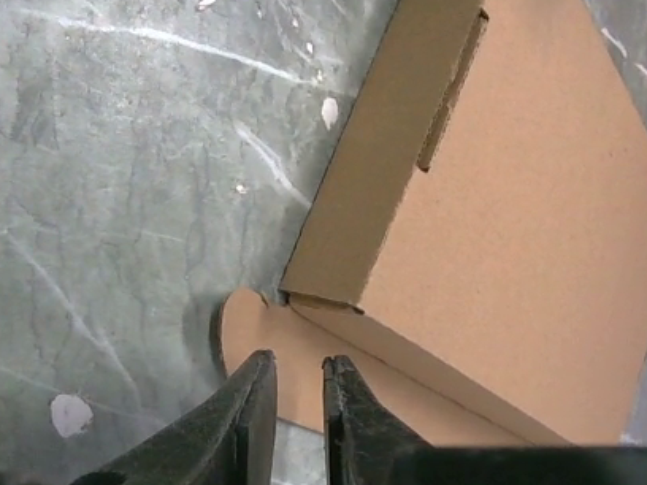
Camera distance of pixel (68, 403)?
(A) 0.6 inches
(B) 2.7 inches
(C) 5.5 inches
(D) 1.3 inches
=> (C)
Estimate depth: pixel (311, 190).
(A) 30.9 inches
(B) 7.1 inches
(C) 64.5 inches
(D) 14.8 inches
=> (B)
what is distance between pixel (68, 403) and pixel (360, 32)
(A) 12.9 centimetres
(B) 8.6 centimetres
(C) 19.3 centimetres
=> (A)
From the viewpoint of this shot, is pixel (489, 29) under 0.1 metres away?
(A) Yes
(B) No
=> (B)
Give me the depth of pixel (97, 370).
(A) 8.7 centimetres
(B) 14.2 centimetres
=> (B)
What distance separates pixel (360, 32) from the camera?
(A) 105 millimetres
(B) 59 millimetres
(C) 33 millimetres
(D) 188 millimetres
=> (D)
